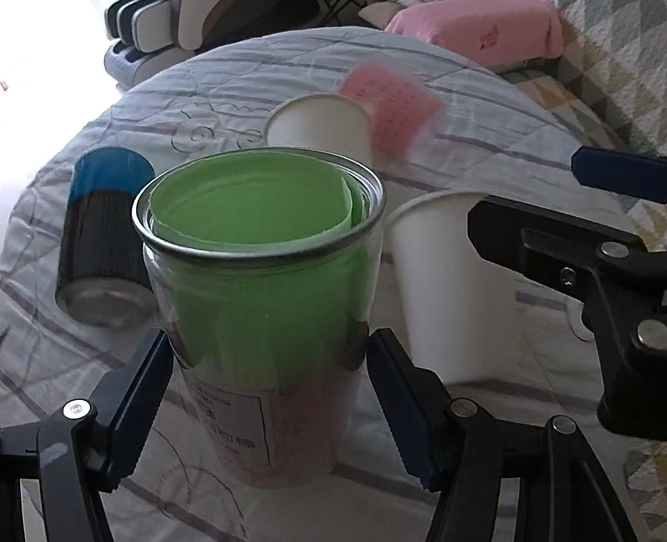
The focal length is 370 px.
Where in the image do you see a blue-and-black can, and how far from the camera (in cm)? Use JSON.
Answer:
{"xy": [105, 235], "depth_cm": 17.8}

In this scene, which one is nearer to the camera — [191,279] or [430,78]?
[191,279]

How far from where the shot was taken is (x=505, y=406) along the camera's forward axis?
0.184 meters

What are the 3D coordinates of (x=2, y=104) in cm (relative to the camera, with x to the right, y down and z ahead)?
(-230.5, -117.0, 162.4)

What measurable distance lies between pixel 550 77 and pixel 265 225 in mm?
1185

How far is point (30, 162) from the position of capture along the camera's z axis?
129.5cm

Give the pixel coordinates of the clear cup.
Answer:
[264, 301]

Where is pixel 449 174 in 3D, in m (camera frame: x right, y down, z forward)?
(0.089, -0.069, 0.261)

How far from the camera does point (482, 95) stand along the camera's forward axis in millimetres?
305

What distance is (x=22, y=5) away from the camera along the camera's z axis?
4.657 ft

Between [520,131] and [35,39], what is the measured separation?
10.588 ft

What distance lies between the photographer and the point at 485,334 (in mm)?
154

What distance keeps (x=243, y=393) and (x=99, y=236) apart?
0.462ft

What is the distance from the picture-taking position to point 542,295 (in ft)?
0.700

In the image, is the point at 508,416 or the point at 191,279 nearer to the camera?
the point at 191,279

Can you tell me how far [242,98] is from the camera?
30.7cm

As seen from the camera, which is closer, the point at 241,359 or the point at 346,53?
the point at 241,359

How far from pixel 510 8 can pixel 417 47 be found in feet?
2.289

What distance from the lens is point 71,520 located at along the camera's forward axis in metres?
0.039
